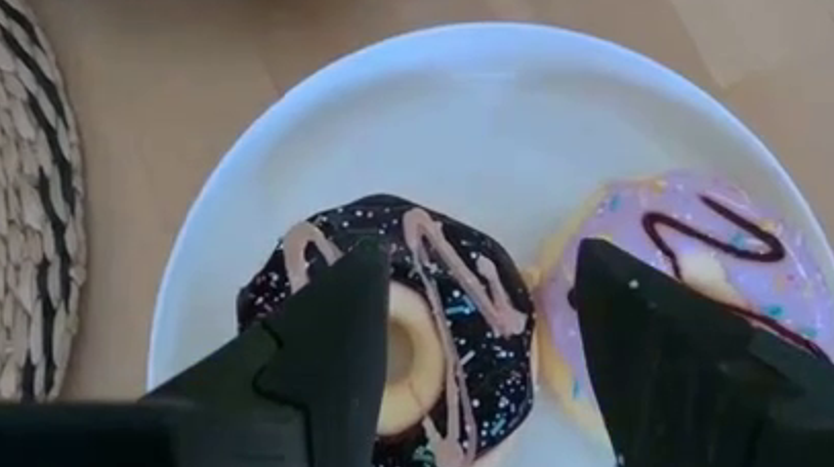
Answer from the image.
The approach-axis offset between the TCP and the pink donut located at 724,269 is 7 centimetres.
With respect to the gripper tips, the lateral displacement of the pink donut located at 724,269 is 7 centimetres right.
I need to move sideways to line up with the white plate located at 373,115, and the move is 2 centimetres left.
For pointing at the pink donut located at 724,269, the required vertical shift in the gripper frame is down.
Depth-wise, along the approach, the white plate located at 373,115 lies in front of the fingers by 11 centimetres.
